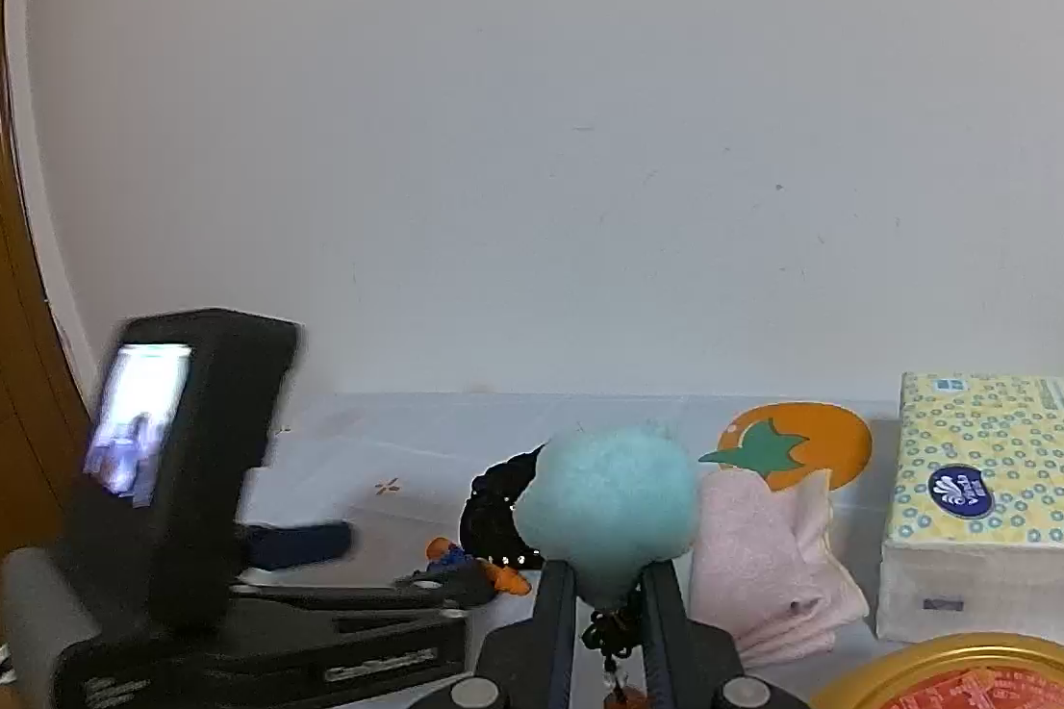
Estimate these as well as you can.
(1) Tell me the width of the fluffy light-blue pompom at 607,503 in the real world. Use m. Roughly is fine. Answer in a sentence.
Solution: The true width of the fluffy light-blue pompom at 607,503 is 0.03 m.
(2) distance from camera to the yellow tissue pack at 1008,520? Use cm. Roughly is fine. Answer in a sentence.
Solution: The camera is separated from the yellow tissue pack at 1008,520 by 14 cm.
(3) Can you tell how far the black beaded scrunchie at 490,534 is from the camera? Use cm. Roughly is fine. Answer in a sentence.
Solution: Seen from the camera, the black beaded scrunchie at 490,534 lies at a depth of 22 cm.
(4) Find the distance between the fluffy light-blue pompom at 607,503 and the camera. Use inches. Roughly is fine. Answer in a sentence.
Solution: Relative to the camera, the fluffy light-blue pompom at 607,503 sits at a depth of 5 in.
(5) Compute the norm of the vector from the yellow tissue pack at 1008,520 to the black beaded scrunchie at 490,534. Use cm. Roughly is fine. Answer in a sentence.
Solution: Measured point to point, the yellow tissue pack at 1008,520 and the black beaded scrunchie at 490,534 are 18 cm apart.
